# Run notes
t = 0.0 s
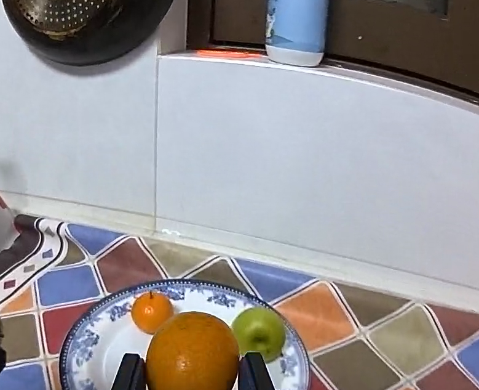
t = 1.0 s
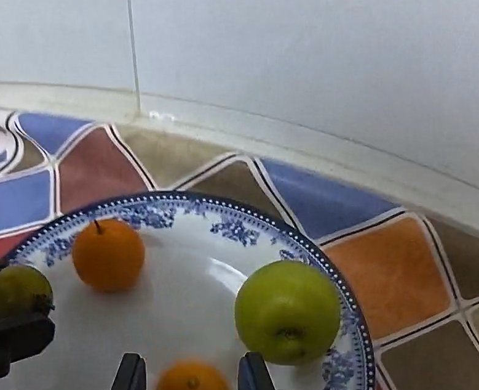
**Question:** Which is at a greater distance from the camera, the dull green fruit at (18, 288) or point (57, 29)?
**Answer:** Point (57, 29).

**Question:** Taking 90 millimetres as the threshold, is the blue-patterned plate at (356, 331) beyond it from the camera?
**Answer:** yep

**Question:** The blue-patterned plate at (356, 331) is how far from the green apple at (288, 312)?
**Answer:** That's roughly 51 millimetres.

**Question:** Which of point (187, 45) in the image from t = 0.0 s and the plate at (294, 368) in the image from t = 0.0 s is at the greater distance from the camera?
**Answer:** The more distant is point (187, 45) in the image from t = 0.0 s.

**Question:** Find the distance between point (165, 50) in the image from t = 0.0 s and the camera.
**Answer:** I'd estimate 376 millimetres.

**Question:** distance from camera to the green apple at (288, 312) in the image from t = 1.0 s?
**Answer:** The green apple at (288, 312) in the image from t = 1.0 s sits about 152 millimetres away.

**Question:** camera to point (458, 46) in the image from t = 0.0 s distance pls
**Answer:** Maybe 352 millimetres.

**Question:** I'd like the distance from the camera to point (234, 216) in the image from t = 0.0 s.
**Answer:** Maybe 413 millimetres.

